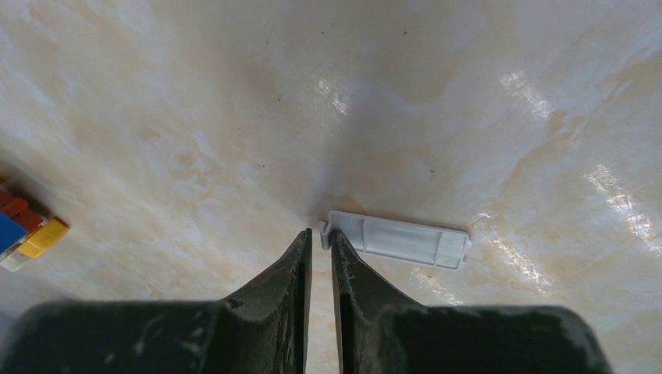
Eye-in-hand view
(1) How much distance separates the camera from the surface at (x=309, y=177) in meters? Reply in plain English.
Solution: Seen from the camera, the surface at (x=309, y=177) lies at a depth of 0.133 m.
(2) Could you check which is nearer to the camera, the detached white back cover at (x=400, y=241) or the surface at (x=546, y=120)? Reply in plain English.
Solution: Looking at the detached white back cover at (x=400, y=241) and the surface at (x=546, y=120), the camera sits closer to the surface at (x=546, y=120).
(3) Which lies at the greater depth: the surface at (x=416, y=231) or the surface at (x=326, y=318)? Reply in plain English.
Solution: Between the surface at (x=416, y=231) and the surface at (x=326, y=318), the greater distance from the camera belongs to the surface at (x=326, y=318).
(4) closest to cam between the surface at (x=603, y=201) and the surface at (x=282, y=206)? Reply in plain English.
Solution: The nearer to the camera, of the surface at (x=603, y=201) and the surface at (x=282, y=206), is the surface at (x=603, y=201).
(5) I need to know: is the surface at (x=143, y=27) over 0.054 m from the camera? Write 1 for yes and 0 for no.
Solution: 1
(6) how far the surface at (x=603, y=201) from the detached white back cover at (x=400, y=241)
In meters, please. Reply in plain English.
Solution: The surface at (x=603, y=201) and the detached white back cover at (x=400, y=241) sit about 0.069 m from each other.
